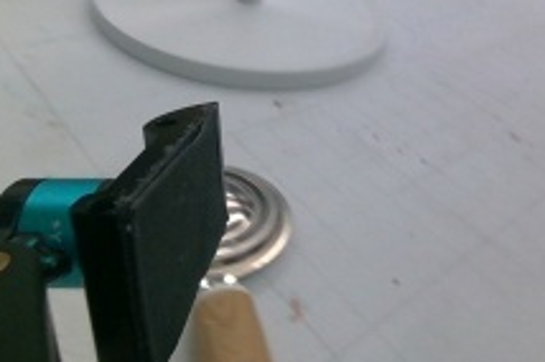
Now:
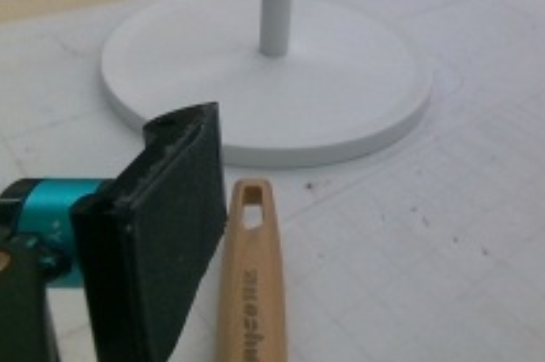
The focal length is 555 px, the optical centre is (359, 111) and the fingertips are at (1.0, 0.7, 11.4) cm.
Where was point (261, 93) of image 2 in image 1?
[237, 30]
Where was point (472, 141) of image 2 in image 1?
[419, 83]
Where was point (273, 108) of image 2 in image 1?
[247, 42]
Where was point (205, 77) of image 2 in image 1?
[186, 15]
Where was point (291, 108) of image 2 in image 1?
[263, 43]
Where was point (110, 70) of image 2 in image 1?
[101, 2]
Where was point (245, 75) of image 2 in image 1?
[223, 15]
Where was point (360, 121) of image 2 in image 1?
[323, 57]
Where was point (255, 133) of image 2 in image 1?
[231, 58]
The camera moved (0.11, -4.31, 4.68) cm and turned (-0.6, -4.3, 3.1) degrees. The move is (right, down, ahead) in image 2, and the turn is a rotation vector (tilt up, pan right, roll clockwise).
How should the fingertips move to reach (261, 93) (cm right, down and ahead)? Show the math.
Match in image 1: (237, 30)
Lens distortion: small
Corrected for the turn = (237, 30) rotated by (0.6, 4.3, -3.1) degrees = (276, 31)
Shift in y = 31 - 93 = -62 px
Pixels from centre = 31 - 111 = -80 px
Depth = (focal length * move down - pixels from centre * move ahead) / shift = (555 * (-4.31) - (-80) * 4.68) / (-62) = (-2392.05 - (-374.4)) / (-62) = -2017.65 / (-62) = 32.5 cm
Right of the camera = (x - centre x) * depth / focal length = (261 - 359) * 32.5 / 555 = -5.7 cm
Down from the camera = (y - centre y) * depth / focal length = (93 - 111) * 32.5 / 555 = -1.1 cm
From the fingertips = (right, down, depth) - fingertips = (-5.7, -1.1, 32.5) - (1.0, 0.7, 11.4) = (-6.7, -1.8, 21.1) cm
Between the fingers? no
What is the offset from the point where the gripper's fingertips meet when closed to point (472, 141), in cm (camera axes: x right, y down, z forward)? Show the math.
Match in image 1: (419, 83)
Lens distortion: small
Corrected for the turn = (419, 83) rotated by (0.6, 4.3, -3.1) degrees = (460, 72)
Shift in y = 72 - 141 = -69 px
Pixels from centre = 72 - 111 = -39 px
Depth = (focal length * move down - pixels from centre * move ahead) / shift = (555 * (-4.31) - (-39) * 4.68) / (-69) = (-2392.05 - (-182.52)) / (-69) = -2209.53 / (-69) = 32.0 cm
Right of the camera = (x - centre x) * depth / focal length = (472 - 359) * 32.0 / 555 = 6.5 cm
Down from the camera = (y - centre y) * depth / focal length = (141 - 111) * 32.0 / 555 = 1.7 cm
From the fingertips = (right, down, depth) - fingertips = (6.5, 1.7, 32.0) - (1.0, 0.7, 11.4) = (5.5, 1.0, 20.6) cm
Between the fingers? no
